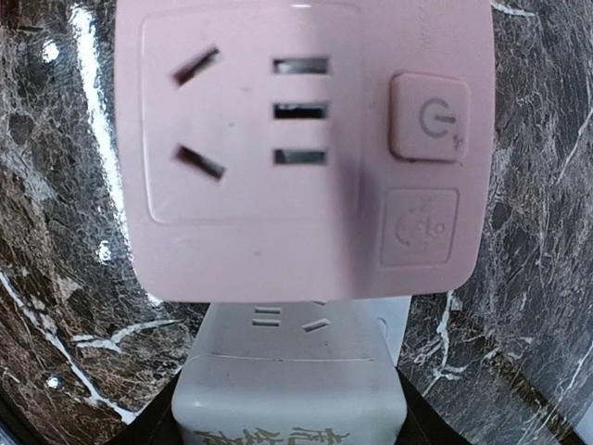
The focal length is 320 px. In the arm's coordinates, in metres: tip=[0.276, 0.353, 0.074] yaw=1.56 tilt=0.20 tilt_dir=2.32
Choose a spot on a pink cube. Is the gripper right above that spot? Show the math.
Pink cube: at (296, 148)
Going straight down, the gripper lands at: (271, 293)
Gap right in the picture ≈ -0.001 m
Gap up in the picture ≈ 0.074 m
Picture right, in the arm's axes = (cos(yaw), sin(yaw)) = (cos(1.56), sin(1.56)) = (0.011, 1.000)
Picture up, in the arm's axes = (-sin(yaw), cos(yaw)) = (-1.000, 0.011)
Move = gap right * picture right + gap up * picture up = -0.001 * (0.011, 1.000) + 0.074 * (-1.000, 0.011) = (-0.074, 0.000) m
Target = tip + move = (0.276, 0.353) + (-0.074, 0.000) = (0.202, 0.353) m
Length of the move = sqrt((-0.074)^2 + 0.000^2) = 0.074 m
Lined up (within 0.02 m)? 0.074 >= 0.02, so no
